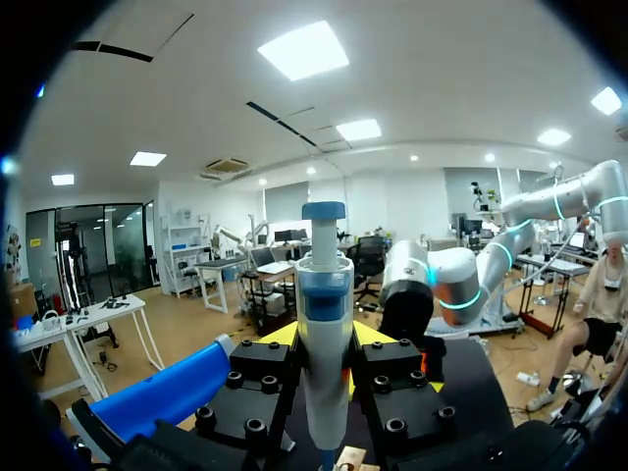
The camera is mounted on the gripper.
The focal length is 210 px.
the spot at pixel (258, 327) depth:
224.9 centimetres
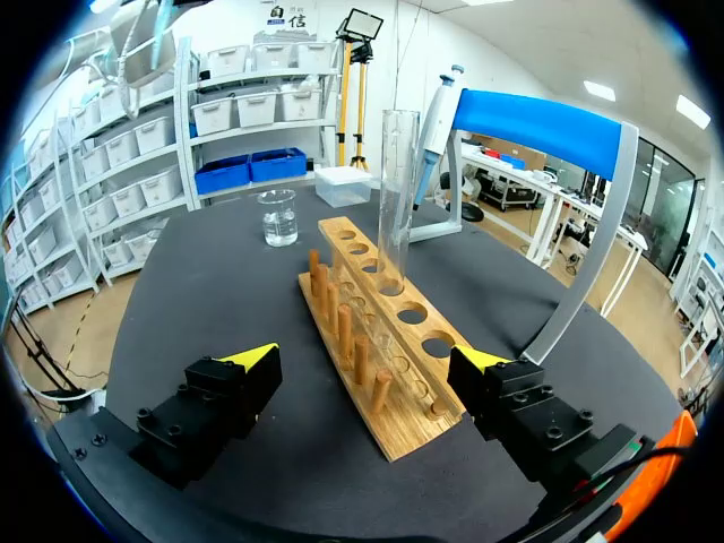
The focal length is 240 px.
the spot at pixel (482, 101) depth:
23.1 centimetres
